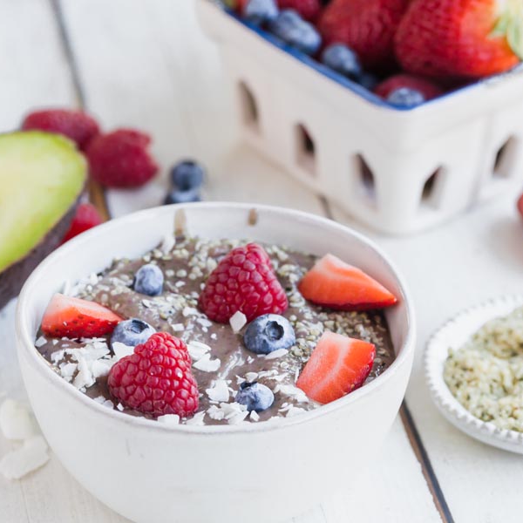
What is the longest dimension of the blueberry at pixel <296, 31>?
Answer: About 17 mm.
What is the longest dimension of the bowl rim at pixel <238, 428>?
Answer: About 102 mm.
To pick up the blueberry on smoothie at pixel <268, 334>, how wide is it across?
Answer: About 13 mm.
Give me the range from the camera to the blueberry on smoothie at pixel <268, 334>.
Answer: About 382 mm.
The raspberry at pixel <156, 378> — how wide is it in reality?
Answer: About 21 mm.
